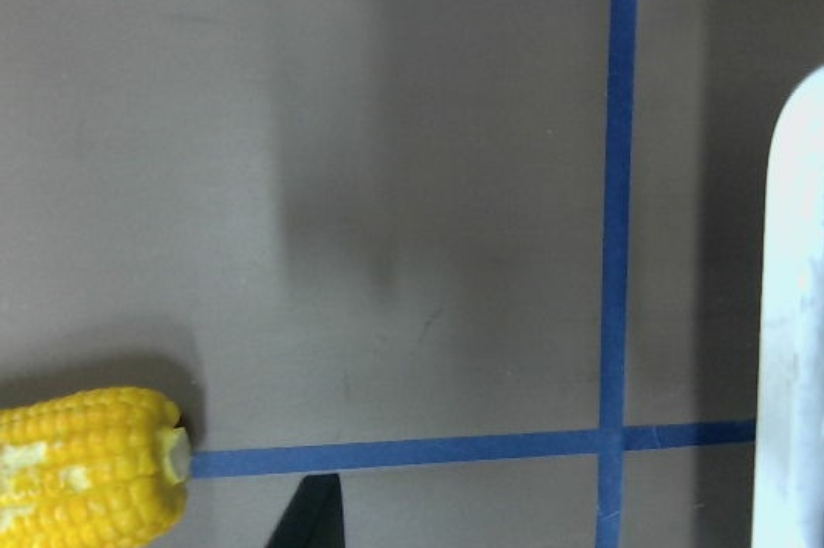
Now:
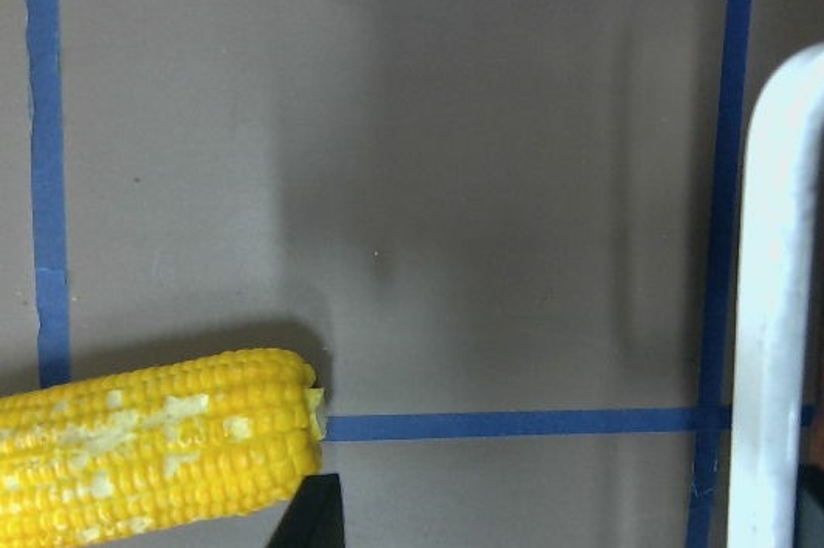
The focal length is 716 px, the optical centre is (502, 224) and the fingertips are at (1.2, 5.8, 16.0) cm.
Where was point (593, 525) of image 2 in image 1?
out of view
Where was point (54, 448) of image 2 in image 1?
out of view
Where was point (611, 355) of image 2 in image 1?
[504, 378]
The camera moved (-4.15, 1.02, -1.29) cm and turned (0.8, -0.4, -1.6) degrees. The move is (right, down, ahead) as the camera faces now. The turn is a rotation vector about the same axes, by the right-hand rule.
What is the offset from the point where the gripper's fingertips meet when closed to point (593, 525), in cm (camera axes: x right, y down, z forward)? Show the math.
In image 1: out of view, so can't triangulate
Estimated depth ≈ 28.9 cm
Right of the camera = (x − centre x) × depth / focal length = (593 − 502) × 28.9 / 716 = 3.7 cm
Down from the camera = (y − centre y) × depth / focal length = (525 − 224) × 28.9 / 716 = 12.1 cm
From the fingertips = (right, down, depth) − fingertips = (3.7, 12.1, 28.9) − (1.2, 5.8, 16.0) = (2.5, 6.3, 12.9) cm
Would closing now pinch that exact spot? no
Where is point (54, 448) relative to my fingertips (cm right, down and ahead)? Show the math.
In image 1: out of view, so can't triangulate
Estimated depth ≈ 20.5 cm
Right of the camera = (x − centre x) × depth / focal length = (54 − 502) × 20.5 / 716 = -12.8 cm
Down from the camera = (y − centre y) × depth / focal length = (448 − 224) × 20.5 / 716 = 6.4 cm
From the fingertips = (right, down, depth) − fingertips = (-12.8, 6.4, 20.5) − (1.2, 5.8, 16.0) = (-14.0, 0.6, 4.5) cm
Would closing now pinch that exact spot? no
